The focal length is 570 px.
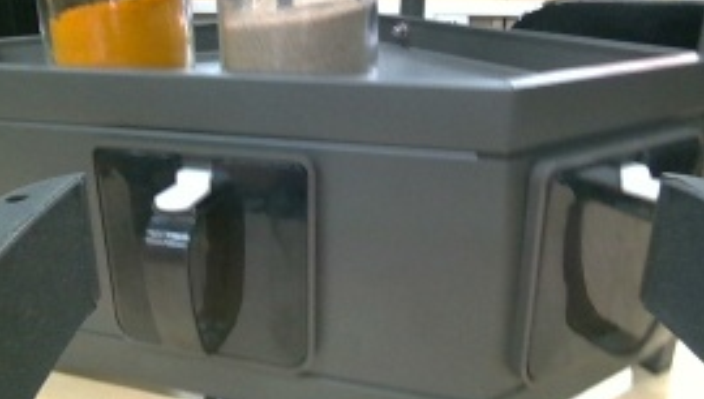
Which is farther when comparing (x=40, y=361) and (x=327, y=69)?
(x=327, y=69)

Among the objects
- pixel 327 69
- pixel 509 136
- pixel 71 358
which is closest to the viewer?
pixel 509 136

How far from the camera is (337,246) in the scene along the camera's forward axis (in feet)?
0.61

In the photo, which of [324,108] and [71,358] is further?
[71,358]

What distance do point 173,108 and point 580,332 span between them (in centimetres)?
15.5

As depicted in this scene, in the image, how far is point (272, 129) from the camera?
0.584 feet

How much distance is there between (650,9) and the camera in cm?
81.5

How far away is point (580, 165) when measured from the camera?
0.561ft

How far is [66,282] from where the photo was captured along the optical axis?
8.5cm

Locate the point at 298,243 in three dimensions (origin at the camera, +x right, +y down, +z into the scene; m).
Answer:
(-0.018, 0.015, 0.190)

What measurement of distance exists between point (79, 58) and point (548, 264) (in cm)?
17.5

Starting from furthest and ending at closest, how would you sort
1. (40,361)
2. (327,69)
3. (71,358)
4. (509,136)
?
(71,358) > (327,69) > (509,136) > (40,361)

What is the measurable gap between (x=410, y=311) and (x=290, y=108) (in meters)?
0.07

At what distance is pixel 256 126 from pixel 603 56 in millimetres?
163

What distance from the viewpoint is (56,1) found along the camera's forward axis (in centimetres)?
19.5

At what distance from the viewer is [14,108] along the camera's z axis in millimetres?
199

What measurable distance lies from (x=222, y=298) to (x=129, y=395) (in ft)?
0.25

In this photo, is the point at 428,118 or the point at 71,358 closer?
the point at 428,118

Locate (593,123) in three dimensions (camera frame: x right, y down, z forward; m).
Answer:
(0.072, -0.023, 0.174)

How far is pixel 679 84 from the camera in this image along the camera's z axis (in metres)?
0.19

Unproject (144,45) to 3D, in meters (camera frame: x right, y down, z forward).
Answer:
(-0.077, -0.057, 0.202)

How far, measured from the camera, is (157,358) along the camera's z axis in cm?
22.4

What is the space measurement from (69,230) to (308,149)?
0.10 metres
